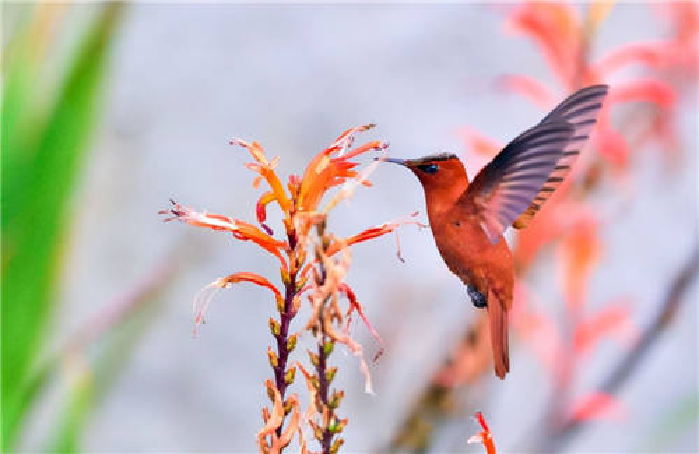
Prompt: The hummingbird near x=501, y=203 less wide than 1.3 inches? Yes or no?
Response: No.

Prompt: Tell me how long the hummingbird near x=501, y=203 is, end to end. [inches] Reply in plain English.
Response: The physical length of the hummingbird near x=501, y=203 comes to roughly 4.1 inches.

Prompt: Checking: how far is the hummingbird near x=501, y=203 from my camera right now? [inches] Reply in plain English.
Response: The z-distance from the camera to the hummingbird near x=501, y=203 is 25.5 inches.

